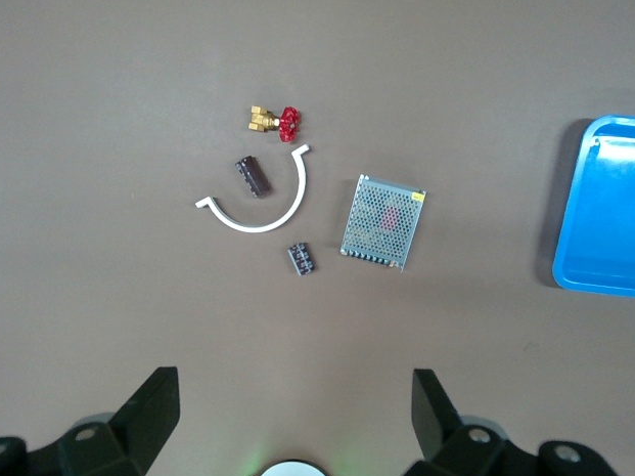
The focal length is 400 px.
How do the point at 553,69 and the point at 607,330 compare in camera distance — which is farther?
the point at 607,330

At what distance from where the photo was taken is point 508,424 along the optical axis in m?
0.690

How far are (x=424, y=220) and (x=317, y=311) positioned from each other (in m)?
0.232

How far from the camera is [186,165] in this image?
2.089 feet

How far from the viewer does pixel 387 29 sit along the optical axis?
584 mm

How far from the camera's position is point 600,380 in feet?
2.186

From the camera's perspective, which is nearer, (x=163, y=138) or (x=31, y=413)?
(x=163, y=138)

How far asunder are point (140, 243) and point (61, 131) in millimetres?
215

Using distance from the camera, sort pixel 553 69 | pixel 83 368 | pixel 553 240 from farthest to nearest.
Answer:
pixel 83 368, pixel 553 240, pixel 553 69

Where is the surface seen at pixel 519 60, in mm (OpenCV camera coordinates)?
(300, -262, 582)

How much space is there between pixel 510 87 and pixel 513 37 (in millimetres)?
70

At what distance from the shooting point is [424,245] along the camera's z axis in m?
0.640

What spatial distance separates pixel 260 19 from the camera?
591mm

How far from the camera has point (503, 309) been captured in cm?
65.3

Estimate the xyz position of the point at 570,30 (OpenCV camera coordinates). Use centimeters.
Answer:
(36.7, -30.2, 57.1)

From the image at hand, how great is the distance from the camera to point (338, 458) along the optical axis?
71.9 cm

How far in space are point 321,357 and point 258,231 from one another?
0.246 m

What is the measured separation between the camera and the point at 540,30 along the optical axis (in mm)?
573

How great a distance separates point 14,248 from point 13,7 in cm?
37.8

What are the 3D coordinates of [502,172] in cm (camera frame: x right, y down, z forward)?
(28.8, -10.2, 61.3)

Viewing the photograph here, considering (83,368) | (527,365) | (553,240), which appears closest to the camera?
(553,240)

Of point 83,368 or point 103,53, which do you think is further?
point 83,368

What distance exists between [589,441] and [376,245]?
1.727ft
